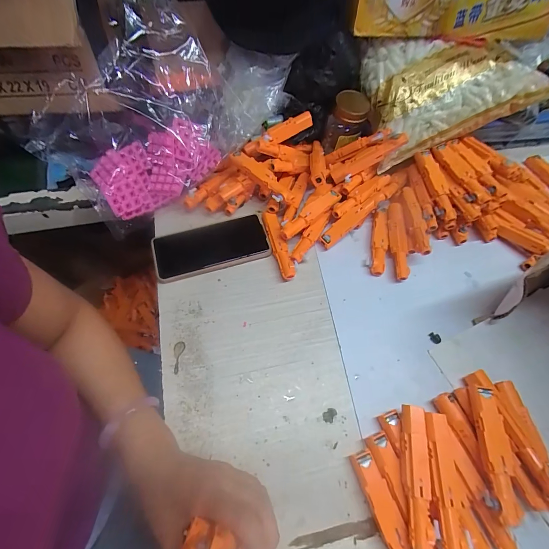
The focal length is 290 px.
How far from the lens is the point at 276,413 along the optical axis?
0.341 meters

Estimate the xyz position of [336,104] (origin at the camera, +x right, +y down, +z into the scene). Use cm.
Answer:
(10.3, -28.1, 48.4)

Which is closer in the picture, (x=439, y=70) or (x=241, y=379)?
(x=241, y=379)

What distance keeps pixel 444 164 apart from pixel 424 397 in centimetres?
35.2

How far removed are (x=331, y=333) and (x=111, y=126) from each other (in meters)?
0.435

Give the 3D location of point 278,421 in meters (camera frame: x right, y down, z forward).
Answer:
(0.004, 0.170, 0.337)

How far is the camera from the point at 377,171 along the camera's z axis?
48.1 centimetres

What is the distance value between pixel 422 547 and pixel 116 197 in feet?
1.789

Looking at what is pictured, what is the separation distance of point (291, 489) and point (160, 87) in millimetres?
507

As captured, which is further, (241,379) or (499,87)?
(499,87)

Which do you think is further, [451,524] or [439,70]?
[439,70]

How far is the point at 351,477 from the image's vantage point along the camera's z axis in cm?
31.5

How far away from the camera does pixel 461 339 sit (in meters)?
0.384

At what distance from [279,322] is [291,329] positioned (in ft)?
0.063

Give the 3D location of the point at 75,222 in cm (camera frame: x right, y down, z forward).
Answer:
(-32.7, -8.6, 48.1)

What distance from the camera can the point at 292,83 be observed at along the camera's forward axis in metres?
0.478

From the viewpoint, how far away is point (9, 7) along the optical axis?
1.125ft

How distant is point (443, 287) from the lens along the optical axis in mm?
422

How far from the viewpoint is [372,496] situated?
293 millimetres

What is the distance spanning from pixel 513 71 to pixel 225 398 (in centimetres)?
59.8

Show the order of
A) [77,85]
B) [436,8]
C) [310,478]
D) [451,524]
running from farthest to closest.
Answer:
[436,8] → [77,85] → [310,478] → [451,524]

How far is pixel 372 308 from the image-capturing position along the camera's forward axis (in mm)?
404

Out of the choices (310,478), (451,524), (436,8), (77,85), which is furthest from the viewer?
(436,8)
